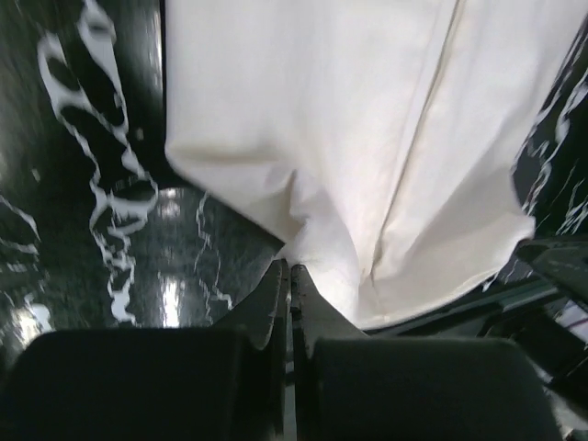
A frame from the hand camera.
### Which one is more in the foreground, point x=152, y=37 or point x=497, y=166?
point x=152, y=37

### I need the actual distance from point x=177, y=285 to point x=141, y=81, not the on-screen one. Roughly is fine. Don't use digits.
ten centimetres

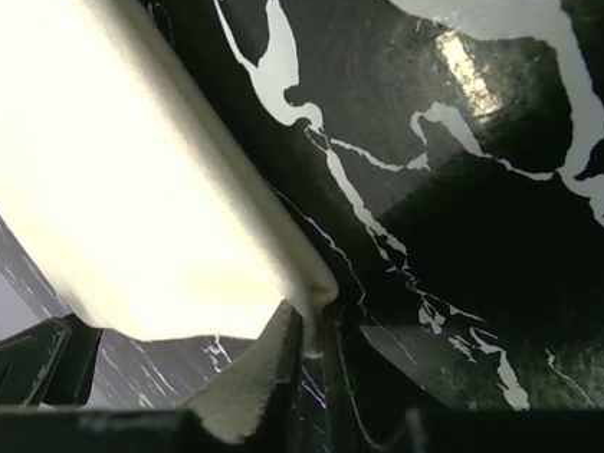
### Which one is more in the foreground, point x=505, y=32 or point x=203, y=223?
point x=505, y=32

### I need the actual distance from point x=561, y=157 to point x=505, y=32, not the on-screen one. Roughly is fine. Don't use digits.
two centimetres

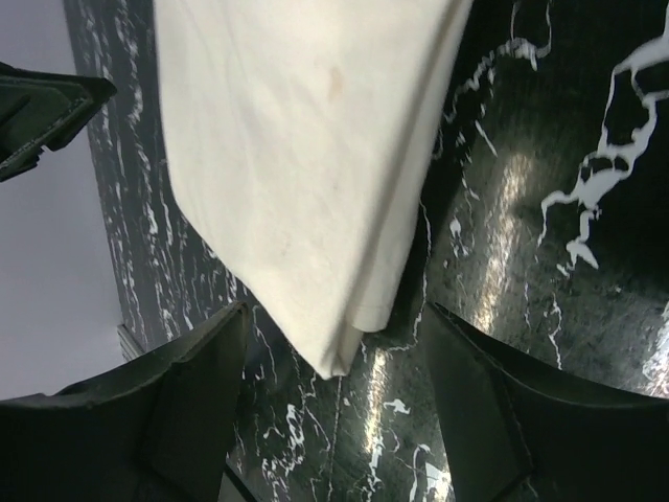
### Which one is more in the foreground, point x=78, y=149 or point x=506, y=175?
point x=506, y=175

### I need the actual distance from point x=636, y=151 to point x=249, y=358, not the on-screen one. Roughly is fine. Don't use digits.
thirty-seven centimetres

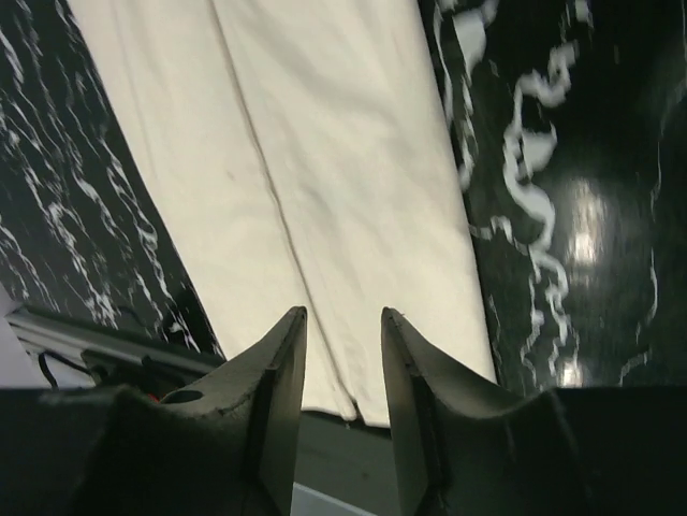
### Which one is more in the foreground, point x=601, y=142 or point x=338, y=109?
point x=601, y=142

### I need the actual distance from point x=338, y=258 to point x=75, y=324, not the on-screen one. Roughly is fine. Don't use digits.
forty-six centimetres

